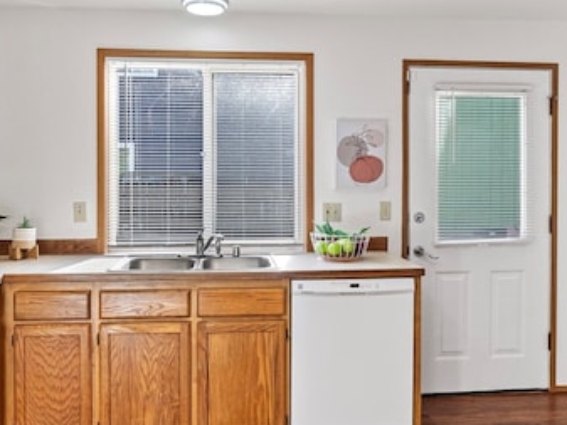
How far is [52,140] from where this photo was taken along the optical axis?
3118 millimetres

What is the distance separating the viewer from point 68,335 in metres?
2.56

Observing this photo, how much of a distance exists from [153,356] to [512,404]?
6.81ft

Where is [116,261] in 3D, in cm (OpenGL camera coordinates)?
(-88, -26, -297)

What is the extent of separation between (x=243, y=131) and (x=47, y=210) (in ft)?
3.87

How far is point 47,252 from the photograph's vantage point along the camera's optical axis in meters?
3.13

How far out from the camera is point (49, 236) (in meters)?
3.13

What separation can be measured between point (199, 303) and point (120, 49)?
5.02 feet

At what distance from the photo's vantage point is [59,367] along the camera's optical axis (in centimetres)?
257

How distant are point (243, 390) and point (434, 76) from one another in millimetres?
2078

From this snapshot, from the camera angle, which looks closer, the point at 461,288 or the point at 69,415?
the point at 69,415

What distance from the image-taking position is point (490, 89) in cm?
333

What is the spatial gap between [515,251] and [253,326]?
175 centimetres

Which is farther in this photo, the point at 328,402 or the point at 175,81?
the point at 175,81

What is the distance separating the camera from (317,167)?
10.7 feet

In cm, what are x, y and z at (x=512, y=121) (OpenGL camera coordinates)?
(138, 55, -336)

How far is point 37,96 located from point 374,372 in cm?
232

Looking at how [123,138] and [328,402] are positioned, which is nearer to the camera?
[328,402]

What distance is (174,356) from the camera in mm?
2604

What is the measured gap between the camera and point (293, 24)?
3216mm

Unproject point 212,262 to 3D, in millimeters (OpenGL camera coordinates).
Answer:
(-389, -275, -3089)
